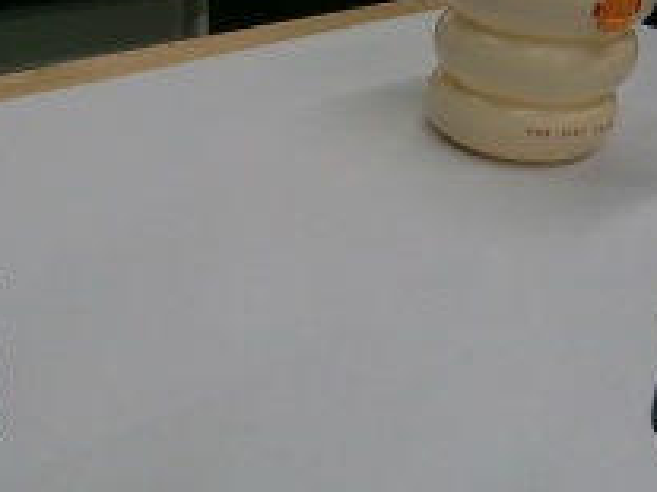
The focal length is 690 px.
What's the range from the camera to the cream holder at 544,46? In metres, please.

roughly 0.338 meters

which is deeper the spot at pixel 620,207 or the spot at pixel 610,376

the spot at pixel 620,207

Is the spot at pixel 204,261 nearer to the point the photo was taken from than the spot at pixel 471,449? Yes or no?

no

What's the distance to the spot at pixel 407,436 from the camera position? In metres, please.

roughly 0.213 meters

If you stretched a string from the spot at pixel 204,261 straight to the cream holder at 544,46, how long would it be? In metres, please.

roughly 0.191 meters

